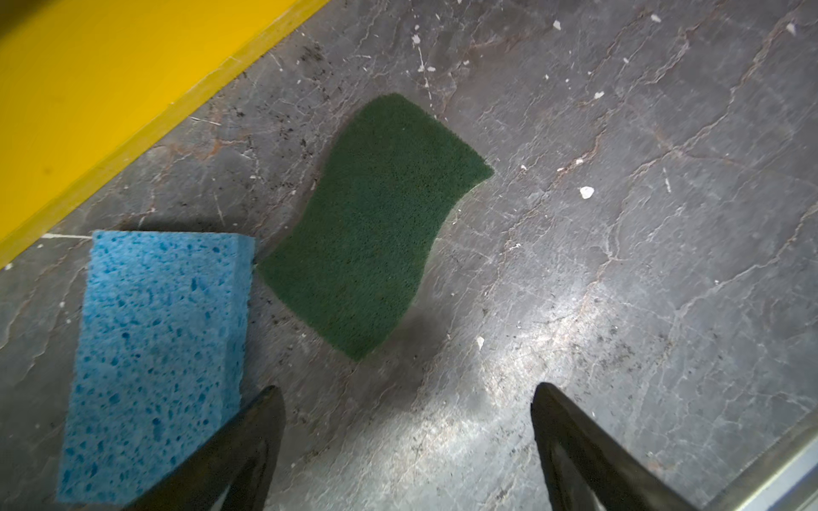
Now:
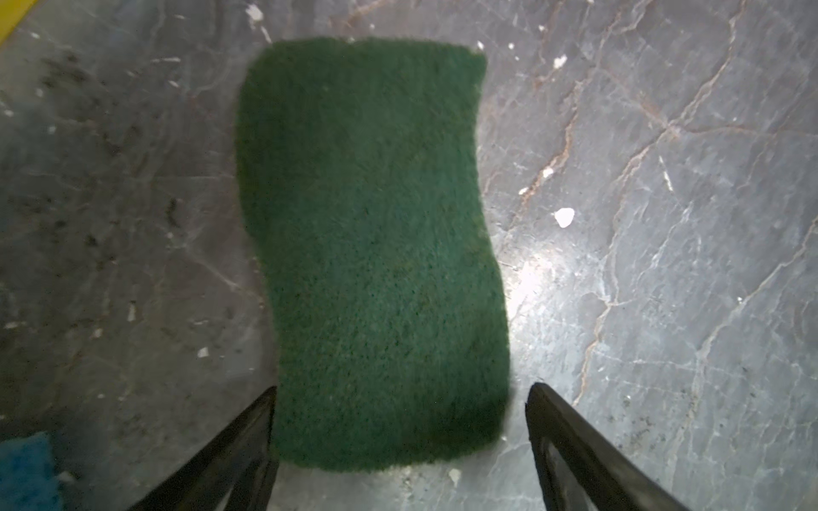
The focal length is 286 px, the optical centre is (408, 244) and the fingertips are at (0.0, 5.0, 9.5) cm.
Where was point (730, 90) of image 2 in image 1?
[725, 134]
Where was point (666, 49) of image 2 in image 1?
[678, 99]
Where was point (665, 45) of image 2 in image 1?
[678, 97]
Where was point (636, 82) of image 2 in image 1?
[652, 116]
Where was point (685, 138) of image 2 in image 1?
[685, 159]
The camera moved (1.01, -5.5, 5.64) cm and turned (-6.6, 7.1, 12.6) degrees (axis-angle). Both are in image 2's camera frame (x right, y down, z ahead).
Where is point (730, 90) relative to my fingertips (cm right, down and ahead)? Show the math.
Same point in image 1: (725, 134)
Lens distortion: small
Corrected for the turn = (725, 134) rotated by (6.6, -7.1, -12.6) degrees = (640, 49)
Disparity in x = 640 − 730 = -90 px
Pixels from centre = 640 − 408 = 232 px
Depth = (focal length × move right − pixels from centre × move ahead) ÷ disparity = (286 × 1.01 − 232 × 5.64) ÷ (-90) = (288.86 − 1308.48) ÷ (-90) = -1019.62 ÷ (-90) = 11.3 cm
Right of the camera ≈ 12.8 cm
Down from the camera ≈ -5.7 cm
Offset = (right, down, depth) − fingertips = (12.8, -5.7, 11.3) − (0.0, 5.0, 9.5) = (12.8, -10.7, 1.8) cm
Between the fingers? no
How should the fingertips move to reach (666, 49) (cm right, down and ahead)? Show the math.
Same point in image 1: (678, 99)
Lens distortion: small
Corrected for the turn = (678, 99) rotated by (6.6, -7.1, -12.6) degrees = (596, 20)
Disparity in x = 596 − 666 = -70 px
Pixels from centre = 596 − 408 = 188 px
Depth = (focal length × move right − pixels from centre × move ahead) ÷ disparity = (286 × 1.01 − 188 × 5.64) ÷ (-70) = (288.86 − 1060.32) ÷ (-70) = -771.46 ÷ (-70) = 11.0 cm
Right of the camera ≈ 10.0 cm
Down from the camera ≈ -7.1 cm
Offset = (right, down, depth) − fingertips = (10.0, -7.1, 11.0) − (0.0, 5.0, 9.5) = (10.0, -12.1, 1.5) cm
Between the fingers? no
